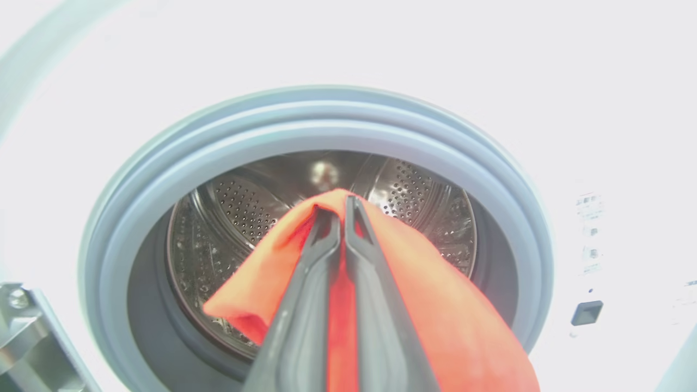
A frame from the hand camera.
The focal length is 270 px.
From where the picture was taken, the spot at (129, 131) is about 135 mm away.
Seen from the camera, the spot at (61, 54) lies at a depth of 116 mm.
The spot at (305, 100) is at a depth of 136 mm.
